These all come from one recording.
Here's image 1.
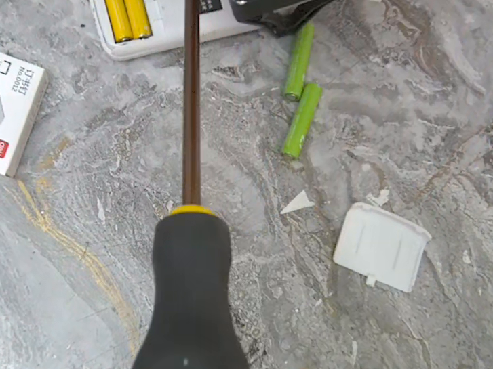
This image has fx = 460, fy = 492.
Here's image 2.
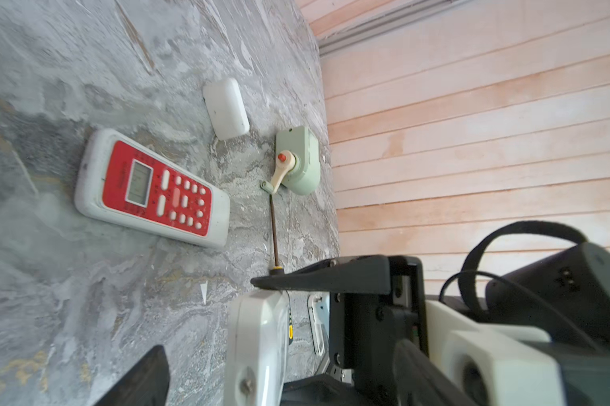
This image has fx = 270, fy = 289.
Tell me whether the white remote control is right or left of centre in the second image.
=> left
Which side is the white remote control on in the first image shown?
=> left
